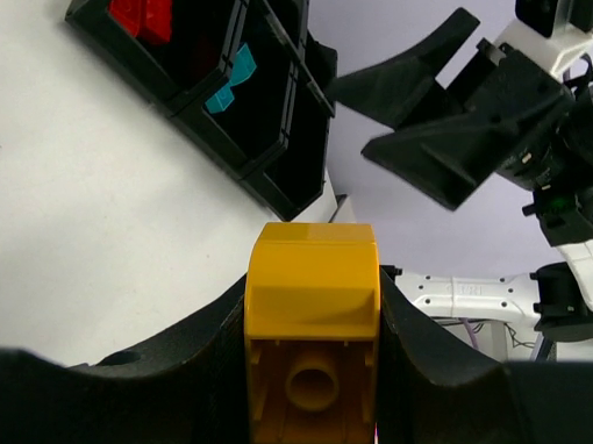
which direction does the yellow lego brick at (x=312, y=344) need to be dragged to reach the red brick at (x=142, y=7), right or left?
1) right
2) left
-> 2
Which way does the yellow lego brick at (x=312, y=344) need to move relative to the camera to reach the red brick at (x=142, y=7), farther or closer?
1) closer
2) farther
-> 2
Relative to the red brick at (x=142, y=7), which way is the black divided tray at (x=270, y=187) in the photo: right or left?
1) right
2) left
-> 1
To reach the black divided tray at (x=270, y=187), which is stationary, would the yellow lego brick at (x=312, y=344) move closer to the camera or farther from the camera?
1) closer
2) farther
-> 2
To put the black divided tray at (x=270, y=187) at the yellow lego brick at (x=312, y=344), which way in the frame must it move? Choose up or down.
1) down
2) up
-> 1
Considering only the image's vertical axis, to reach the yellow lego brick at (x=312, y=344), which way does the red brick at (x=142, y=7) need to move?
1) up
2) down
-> 2
